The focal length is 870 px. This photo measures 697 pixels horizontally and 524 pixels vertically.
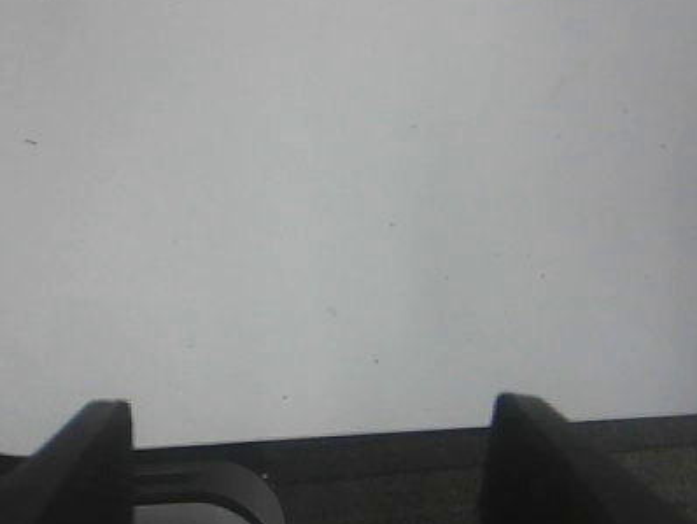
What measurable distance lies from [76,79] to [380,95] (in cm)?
10.8

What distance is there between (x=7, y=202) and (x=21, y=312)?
3.9 centimetres

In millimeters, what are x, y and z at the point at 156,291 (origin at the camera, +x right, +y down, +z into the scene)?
(-68, 11, 306)

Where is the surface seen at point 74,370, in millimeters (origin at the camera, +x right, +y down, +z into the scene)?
(-97, 38, 307)

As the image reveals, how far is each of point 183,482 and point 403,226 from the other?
124mm

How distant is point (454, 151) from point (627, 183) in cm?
6.0

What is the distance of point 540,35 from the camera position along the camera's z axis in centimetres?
30.5

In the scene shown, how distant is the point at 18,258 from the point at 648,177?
222mm

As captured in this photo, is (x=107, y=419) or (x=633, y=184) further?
(x=633, y=184)

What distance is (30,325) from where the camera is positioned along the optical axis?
12.06 inches

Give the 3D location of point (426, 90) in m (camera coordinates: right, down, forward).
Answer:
(0.027, -0.060, 0.305)

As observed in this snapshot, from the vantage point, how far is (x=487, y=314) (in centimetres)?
30.7

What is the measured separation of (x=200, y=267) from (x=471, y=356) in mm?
100

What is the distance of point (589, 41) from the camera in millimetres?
305

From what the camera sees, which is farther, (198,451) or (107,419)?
(198,451)

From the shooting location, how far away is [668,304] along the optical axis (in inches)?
12.11

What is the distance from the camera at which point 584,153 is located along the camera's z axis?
0.31 meters

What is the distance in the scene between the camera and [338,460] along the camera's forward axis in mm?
947

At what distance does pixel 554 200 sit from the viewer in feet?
1.00

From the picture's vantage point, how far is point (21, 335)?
30.6cm
